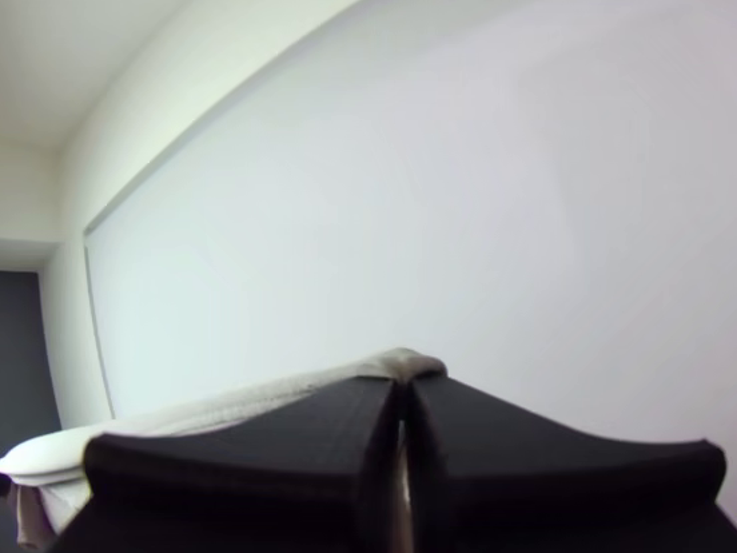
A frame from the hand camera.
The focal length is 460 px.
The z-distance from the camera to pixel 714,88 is 43 cm.
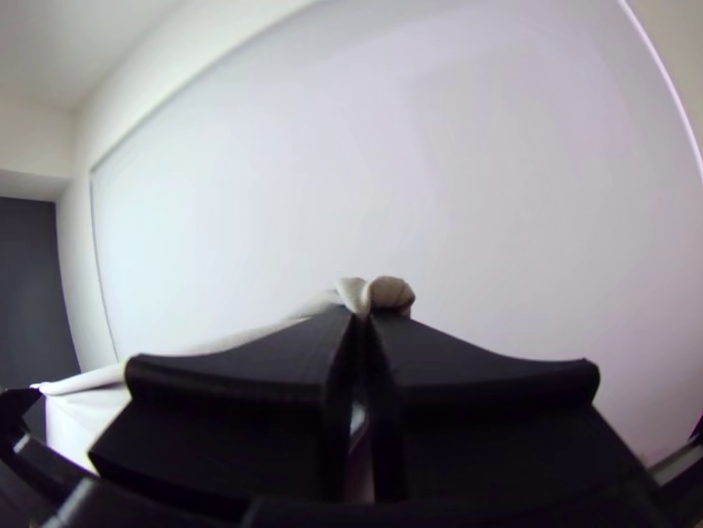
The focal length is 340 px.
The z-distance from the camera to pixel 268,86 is 70 cm.
